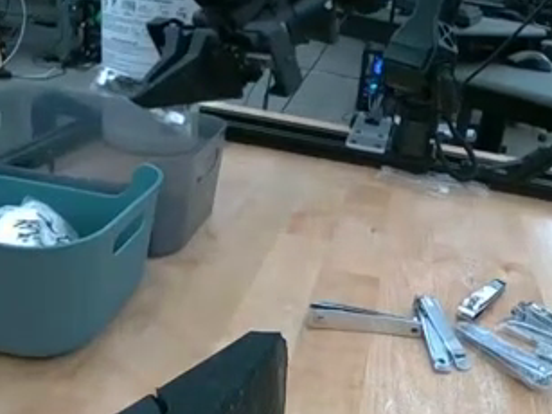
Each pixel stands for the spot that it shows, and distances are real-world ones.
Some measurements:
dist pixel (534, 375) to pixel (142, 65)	49.0 centimeters
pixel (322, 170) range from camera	69.7 centimeters
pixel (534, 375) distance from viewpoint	34.4 centimeters
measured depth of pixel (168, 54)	50.7 centimeters
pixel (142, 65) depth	64.1 centimeters
